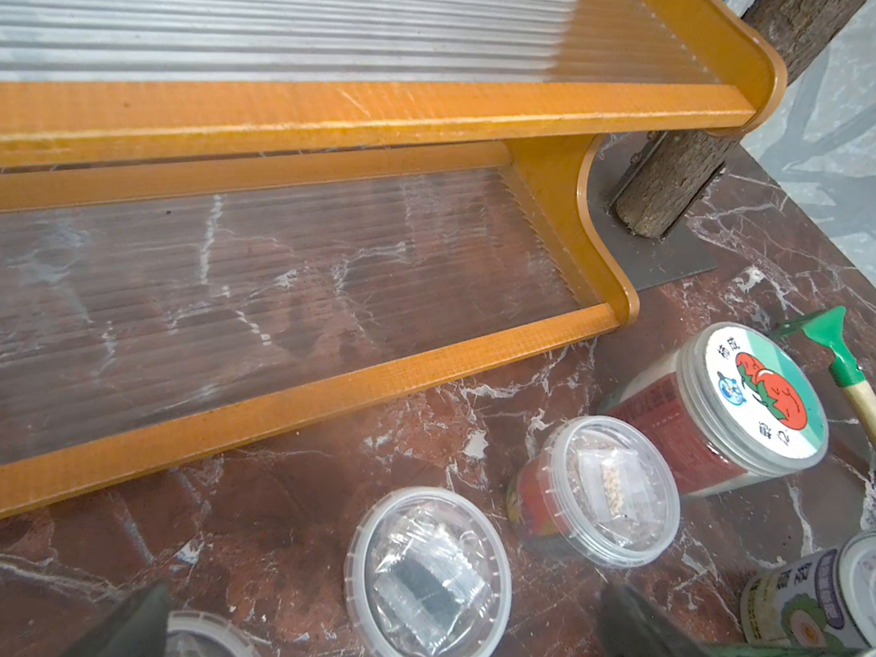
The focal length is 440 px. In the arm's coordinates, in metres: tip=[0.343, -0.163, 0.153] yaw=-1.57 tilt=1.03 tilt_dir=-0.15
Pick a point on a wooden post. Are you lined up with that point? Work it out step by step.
Wooden post: at (807, 4)
Spot straight below the gripper: (307, 627)
Gap right in the picture: about 0.267 m
Gap up in the picture: about 0.316 m
Picture right, in the arm's axes = (cos(yaw), sin(yaw)) = (cos(-1.57), sin(-1.57)) = (0.001, -1.000)
Picture up, in the arm's axes = (-sin(yaw), cos(yaw)) = (1.000, 0.001)
Move = gap right * picture right + gap up * picture up = 0.267 * (0.001, -1.000) + 0.316 * (1.000, 0.001) = (0.316, -0.267) m
Target = tip + move = (0.343, -0.163) + (0.316, -0.267) = (0.659, -0.430) m
Distance to move = sqrt(0.316^2 + (-0.267)^2) = 0.414 m
Lined up (within 0.02 m)? 0.414 >= 0.02, so no
